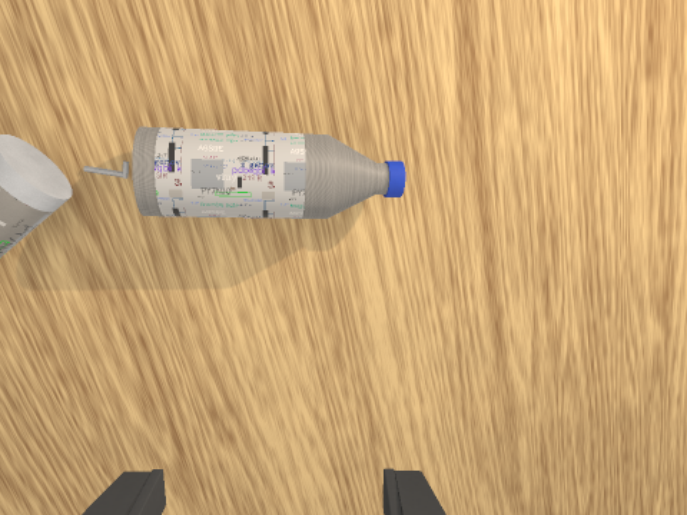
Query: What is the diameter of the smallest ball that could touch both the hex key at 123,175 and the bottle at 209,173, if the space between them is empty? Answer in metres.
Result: 0.018
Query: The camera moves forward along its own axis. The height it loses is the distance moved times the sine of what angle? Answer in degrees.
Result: 70
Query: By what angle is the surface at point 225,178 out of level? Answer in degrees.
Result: 4
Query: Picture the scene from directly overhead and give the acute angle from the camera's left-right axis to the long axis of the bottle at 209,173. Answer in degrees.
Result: 3
